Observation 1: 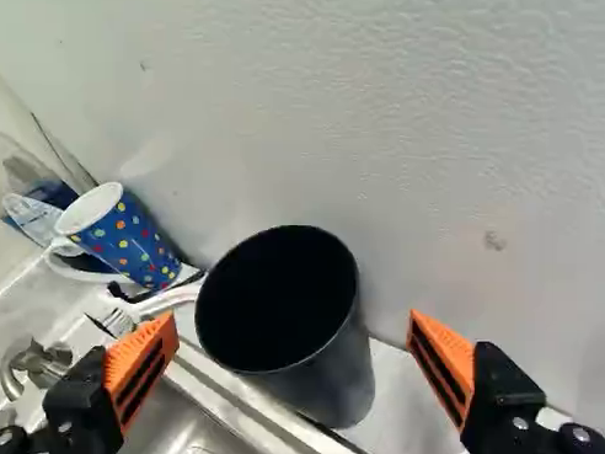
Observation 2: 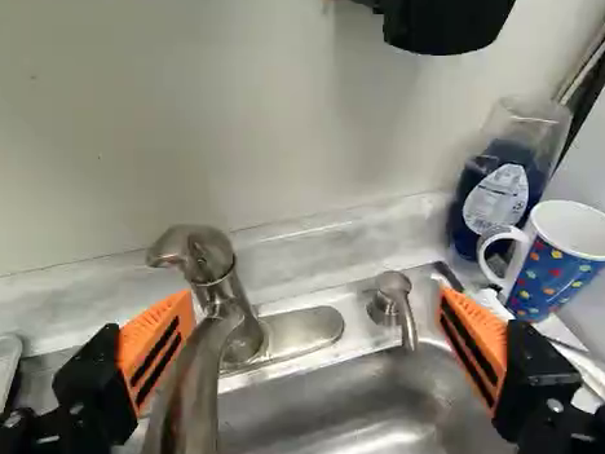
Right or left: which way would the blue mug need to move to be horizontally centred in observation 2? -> Left.
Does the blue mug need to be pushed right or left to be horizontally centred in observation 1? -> Right.
